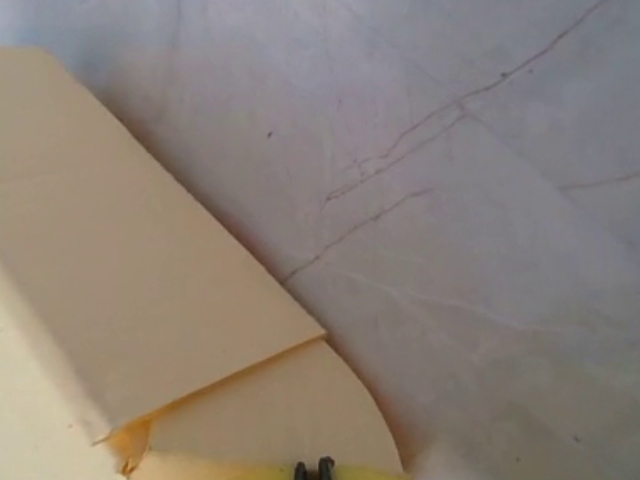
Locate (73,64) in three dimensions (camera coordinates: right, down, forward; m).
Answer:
(-0.062, -0.044, 0.163)

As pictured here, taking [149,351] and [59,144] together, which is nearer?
[149,351]

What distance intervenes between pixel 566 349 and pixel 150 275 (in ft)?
0.208

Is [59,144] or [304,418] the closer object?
[304,418]

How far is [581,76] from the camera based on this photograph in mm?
75

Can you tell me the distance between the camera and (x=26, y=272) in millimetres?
100

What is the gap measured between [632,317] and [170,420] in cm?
6.0

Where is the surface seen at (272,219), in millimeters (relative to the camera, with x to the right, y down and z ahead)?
(-9, -4, 119)

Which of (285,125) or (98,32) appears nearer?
(285,125)

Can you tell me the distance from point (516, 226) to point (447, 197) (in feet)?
0.035

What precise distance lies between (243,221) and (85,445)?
0.051 m

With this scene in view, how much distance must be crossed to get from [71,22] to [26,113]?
43 millimetres

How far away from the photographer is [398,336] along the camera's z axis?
10.2cm

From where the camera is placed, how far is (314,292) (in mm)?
114

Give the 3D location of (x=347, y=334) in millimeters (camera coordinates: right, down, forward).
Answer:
(5, 16, 110)

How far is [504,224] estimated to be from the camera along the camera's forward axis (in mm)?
86

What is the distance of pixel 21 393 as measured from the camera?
0.103m

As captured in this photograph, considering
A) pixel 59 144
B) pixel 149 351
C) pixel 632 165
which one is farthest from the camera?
pixel 59 144

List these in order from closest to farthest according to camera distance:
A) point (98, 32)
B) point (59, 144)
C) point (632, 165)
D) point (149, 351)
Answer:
point (632, 165) < point (149, 351) < point (59, 144) < point (98, 32)

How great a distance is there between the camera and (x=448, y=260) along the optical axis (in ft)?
0.304

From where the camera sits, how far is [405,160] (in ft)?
0.312

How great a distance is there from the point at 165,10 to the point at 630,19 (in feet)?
0.296

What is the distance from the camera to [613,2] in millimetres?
71
